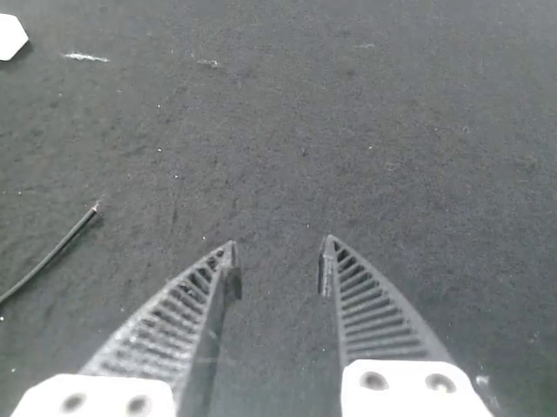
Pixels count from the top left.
Q: Depth reading at the surface at <402, 20>? Round it.
A: about 13 inches
Q: Guess how far the surface at <101, 392> is from the lens. Round it.
A: about 3 inches
Q: How much distance separates the camera from the surface at <162, 153>? Round it.
A: about 10 inches
Q: Is the surface at <301, 356> out past 12 inches from the camera? Yes or no?
A: no
Q: Need to know if the surface at <192, 309> is further from the camera than the surface at <306, 299>. Yes or no?
A: no
Q: Using depth, how far is the surface at <402, 20> from the surface at <192, 309>? Round it.
A: about 12 inches
